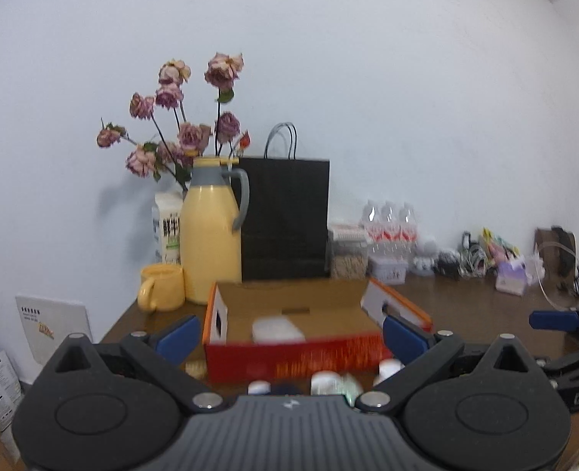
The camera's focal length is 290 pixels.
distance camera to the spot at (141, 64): 0.712 m
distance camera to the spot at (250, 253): 0.743 m
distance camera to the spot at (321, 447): 0.044 m
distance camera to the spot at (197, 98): 0.758 m
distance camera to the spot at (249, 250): 0.742 m
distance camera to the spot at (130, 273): 0.823 m
